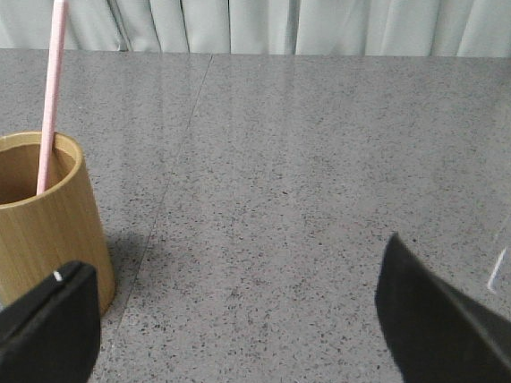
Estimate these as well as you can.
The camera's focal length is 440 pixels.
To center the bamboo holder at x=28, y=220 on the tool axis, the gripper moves 11.9 centimeters left and 4.7 centimeters down.
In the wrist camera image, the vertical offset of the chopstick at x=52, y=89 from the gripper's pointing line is 1.7 centimeters up.
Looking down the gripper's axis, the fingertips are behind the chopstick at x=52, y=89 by 19.3 centimeters.
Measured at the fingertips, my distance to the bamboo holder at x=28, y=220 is 18.3 centimeters.
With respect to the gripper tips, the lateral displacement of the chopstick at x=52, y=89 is 11.9 centimeters left.
